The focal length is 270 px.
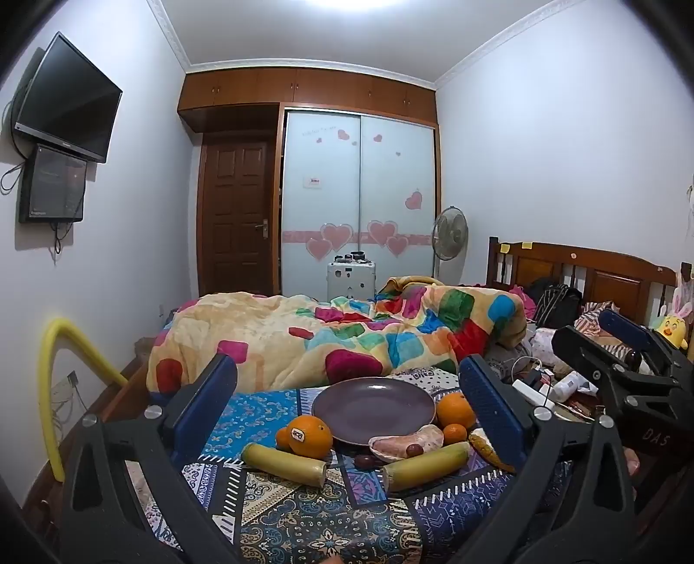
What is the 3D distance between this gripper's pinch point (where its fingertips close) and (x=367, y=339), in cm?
69.4

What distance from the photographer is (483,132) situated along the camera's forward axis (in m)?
1.669

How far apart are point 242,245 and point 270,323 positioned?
80.01 inches

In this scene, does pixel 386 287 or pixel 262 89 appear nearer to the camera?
pixel 386 287

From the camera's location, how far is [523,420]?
0.062 metres

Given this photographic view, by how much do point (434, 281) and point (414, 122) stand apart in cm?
181.2

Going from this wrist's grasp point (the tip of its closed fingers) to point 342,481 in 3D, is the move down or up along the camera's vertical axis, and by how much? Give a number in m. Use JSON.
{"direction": "down", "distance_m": 0.204}

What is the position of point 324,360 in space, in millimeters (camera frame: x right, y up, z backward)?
(-60, -203, -646)

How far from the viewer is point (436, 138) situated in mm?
2298

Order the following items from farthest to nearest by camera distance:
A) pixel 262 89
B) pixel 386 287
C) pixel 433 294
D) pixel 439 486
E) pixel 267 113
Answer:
1. pixel 267 113
2. pixel 262 89
3. pixel 386 287
4. pixel 433 294
5. pixel 439 486

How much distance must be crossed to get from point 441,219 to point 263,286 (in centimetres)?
189.5

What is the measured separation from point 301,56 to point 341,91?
54.1 centimetres

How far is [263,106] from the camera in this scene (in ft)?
6.403

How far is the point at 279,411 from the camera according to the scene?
397 millimetres

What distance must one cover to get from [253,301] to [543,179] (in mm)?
1741

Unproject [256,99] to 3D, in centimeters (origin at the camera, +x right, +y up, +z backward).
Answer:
(-81.2, 159.6, -186.9)

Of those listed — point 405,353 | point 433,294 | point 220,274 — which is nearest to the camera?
point 405,353

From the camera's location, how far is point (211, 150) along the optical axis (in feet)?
7.937

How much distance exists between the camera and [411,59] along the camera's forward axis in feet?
5.806

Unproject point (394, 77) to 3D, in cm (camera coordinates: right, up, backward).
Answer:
(46.2, 201.8, -207.3)

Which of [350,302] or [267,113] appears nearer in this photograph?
[350,302]

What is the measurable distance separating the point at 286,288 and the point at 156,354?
1631mm

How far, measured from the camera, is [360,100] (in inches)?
81.82

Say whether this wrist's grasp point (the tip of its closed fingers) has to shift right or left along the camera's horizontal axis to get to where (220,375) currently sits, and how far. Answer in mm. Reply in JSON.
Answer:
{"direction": "left", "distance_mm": 52}

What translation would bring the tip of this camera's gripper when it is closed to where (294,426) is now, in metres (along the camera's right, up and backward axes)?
(-0.065, -0.144, -0.155)

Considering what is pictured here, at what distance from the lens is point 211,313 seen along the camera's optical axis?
31.33 inches

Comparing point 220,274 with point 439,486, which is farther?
point 220,274
